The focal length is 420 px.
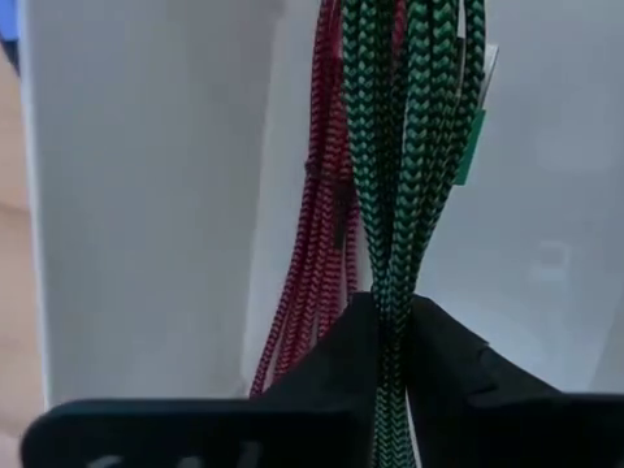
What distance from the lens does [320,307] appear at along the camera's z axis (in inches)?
5.45

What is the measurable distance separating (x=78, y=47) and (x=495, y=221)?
0.385ft

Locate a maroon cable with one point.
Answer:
(315, 247)

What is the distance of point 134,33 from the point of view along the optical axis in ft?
0.315

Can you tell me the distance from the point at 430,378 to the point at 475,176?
0.077 meters

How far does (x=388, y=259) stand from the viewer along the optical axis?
0.293ft

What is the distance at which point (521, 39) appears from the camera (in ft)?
0.391

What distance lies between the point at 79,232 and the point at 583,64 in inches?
5.45

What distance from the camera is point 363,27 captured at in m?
0.081

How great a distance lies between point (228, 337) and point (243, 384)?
0.100 feet

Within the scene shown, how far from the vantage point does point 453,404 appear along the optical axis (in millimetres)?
65

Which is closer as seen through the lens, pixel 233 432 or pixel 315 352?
pixel 233 432

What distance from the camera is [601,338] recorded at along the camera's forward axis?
0.126 m

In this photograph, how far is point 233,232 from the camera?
14.8 cm

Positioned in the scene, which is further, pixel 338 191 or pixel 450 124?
pixel 338 191

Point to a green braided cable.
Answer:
(391, 155)

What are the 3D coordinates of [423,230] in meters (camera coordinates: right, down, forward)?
(0.023, -0.001, 0.087)

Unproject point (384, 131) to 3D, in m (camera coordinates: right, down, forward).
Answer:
(0.015, -0.021, 0.086)

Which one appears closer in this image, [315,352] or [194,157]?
[315,352]
